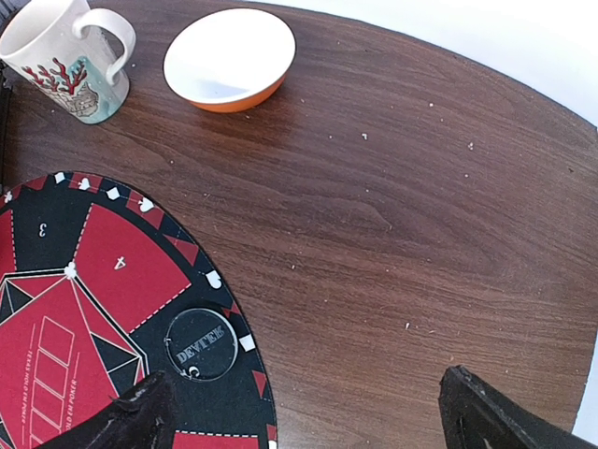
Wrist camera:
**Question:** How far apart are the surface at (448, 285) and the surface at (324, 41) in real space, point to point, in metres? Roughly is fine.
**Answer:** 0.28m

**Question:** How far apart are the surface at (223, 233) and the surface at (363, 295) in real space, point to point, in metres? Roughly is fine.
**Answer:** 0.13m

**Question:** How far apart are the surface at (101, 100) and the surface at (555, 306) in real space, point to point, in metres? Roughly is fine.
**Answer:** 0.51m

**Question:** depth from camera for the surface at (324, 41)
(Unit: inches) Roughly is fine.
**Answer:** 12in

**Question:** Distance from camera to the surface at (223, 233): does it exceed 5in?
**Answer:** yes

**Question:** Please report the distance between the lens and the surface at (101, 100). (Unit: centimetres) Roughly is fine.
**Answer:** 26cm

